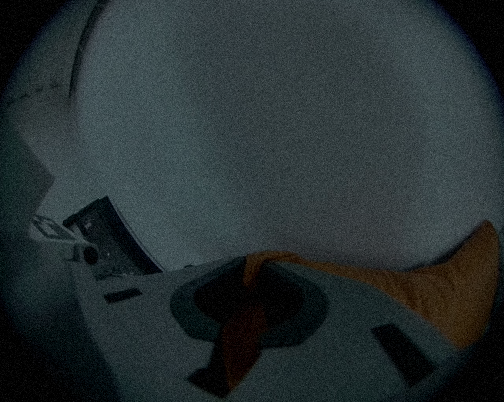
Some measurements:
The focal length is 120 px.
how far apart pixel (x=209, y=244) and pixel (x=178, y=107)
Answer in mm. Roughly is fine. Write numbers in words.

three hundred six millimetres

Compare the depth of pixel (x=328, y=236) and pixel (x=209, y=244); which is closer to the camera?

pixel (x=328, y=236)

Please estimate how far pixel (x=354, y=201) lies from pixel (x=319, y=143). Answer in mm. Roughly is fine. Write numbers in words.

ninety-six millimetres

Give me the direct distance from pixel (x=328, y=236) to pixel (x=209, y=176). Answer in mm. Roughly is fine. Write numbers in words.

two hundred twenty-six millimetres

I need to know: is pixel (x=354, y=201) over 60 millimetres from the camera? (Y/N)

Y

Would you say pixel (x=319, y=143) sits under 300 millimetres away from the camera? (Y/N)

Y

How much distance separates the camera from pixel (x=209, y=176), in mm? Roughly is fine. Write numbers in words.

one hundred ninety-five millimetres

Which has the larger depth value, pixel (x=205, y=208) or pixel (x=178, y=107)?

pixel (x=205, y=208)

